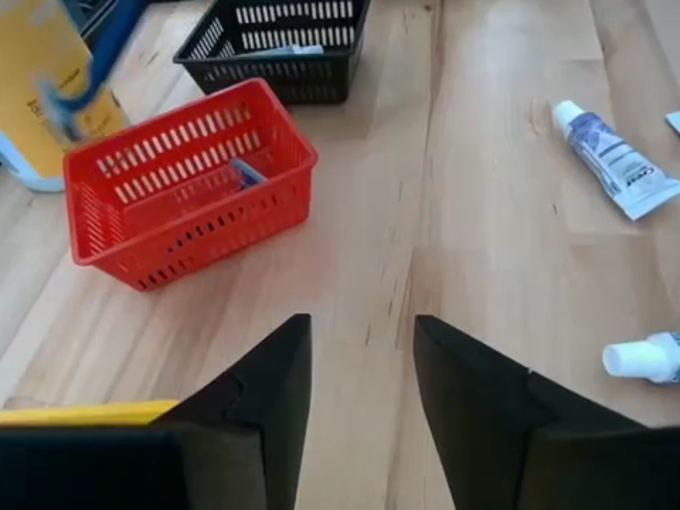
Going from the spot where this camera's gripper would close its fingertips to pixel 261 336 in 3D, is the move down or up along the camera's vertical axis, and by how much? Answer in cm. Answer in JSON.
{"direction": "down", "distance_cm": 2.8}

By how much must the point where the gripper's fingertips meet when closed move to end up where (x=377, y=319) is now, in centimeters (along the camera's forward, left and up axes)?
(15.9, -1.5, -1.7)

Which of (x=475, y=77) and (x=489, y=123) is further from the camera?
(x=475, y=77)

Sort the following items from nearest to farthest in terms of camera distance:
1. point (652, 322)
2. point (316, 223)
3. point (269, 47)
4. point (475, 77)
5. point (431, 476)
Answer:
point (431, 476), point (652, 322), point (316, 223), point (475, 77), point (269, 47)

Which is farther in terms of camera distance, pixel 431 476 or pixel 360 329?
pixel 360 329

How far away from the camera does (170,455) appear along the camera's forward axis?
0.112 ft

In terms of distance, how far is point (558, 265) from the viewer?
27.5cm

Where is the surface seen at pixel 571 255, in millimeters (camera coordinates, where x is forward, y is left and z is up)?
(278, -138, 0)

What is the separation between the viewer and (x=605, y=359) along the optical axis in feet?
0.741

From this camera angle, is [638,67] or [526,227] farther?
[638,67]

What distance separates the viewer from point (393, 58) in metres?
0.433

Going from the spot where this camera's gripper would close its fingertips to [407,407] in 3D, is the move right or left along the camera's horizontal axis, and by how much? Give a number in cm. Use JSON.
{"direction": "right", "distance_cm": 2.8}

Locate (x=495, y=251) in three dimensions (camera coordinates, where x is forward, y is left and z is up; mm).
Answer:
(287, -95, 2)

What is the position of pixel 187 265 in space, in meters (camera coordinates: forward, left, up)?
(0.296, 0.100, -0.007)

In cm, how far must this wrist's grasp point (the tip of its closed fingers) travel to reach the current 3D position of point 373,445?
13.9

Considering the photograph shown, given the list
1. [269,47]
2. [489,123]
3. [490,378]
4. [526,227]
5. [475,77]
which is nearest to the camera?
[490,378]

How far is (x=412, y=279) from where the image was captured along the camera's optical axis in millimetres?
282

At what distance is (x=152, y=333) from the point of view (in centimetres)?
28.2

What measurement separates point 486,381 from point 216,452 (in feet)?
0.146

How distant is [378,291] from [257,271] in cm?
8.2

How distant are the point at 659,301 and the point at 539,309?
0.063 m

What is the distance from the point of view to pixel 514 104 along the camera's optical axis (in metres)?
0.369

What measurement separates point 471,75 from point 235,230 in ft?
0.829

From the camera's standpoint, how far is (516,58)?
15.98 inches

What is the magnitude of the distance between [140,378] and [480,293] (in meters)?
0.206

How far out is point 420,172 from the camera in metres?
0.338

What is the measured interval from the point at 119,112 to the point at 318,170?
19.0cm
